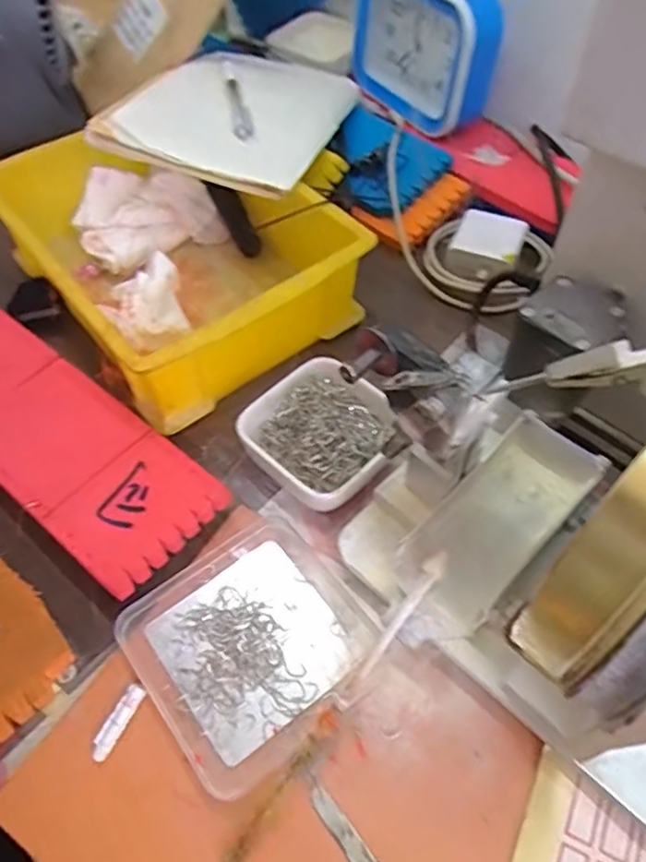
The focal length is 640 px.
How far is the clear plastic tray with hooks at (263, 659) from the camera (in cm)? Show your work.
Edge pixels: (166, 725), (353, 597)
Physical size ≈ 11.5 cm
Size in the image = √((353 − 166)² + (725 − 597)²) = 227 px
Depth = focal length × physical size / size in the image = 640 × 11.5 / 227 = 32.4 cm
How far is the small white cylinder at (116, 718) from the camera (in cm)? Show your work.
Edge pixels: (140, 685), (93, 760)
Physical size ≈ 4.2 cm
Size in the image = √((140 − 93)² + (760 − 685)²) = 89 px
Depth = focal length × physical size / size in the image = 640 × 4.2 / 89 = 30.2 cm
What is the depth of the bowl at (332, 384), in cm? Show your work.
Edge pixels: (273, 480), (370, 382)
Physical size ≈ 8.3 cm
Size in the image = √((370 − 273)² + (480 − 382)²) = 138 px
Depth = focal length × physical size / size in the image = 640 × 8.3 / 138 = 38.5 cm
